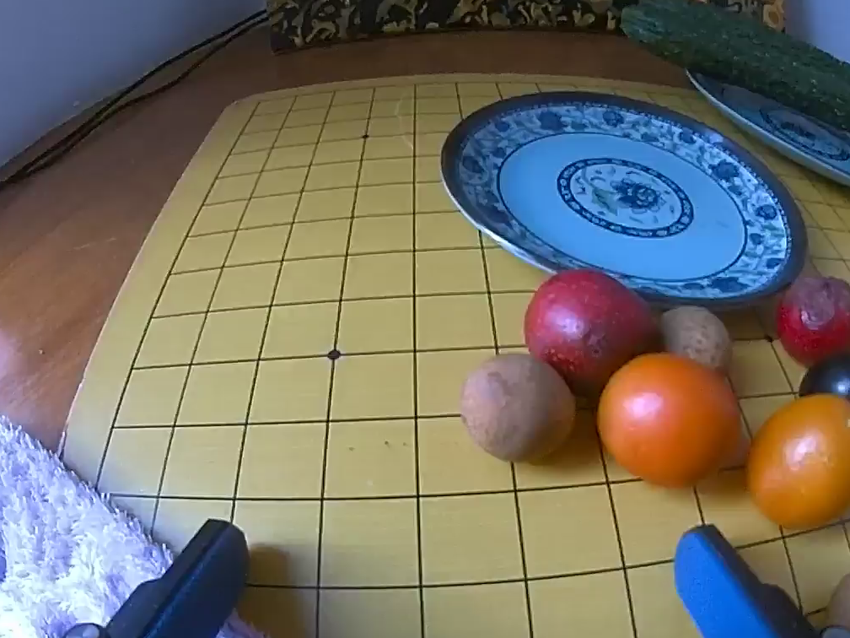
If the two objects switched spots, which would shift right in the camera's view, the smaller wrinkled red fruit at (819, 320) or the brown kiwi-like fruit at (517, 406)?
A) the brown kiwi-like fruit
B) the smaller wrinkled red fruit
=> A
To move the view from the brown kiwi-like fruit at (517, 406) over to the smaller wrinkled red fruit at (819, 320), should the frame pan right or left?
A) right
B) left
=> A
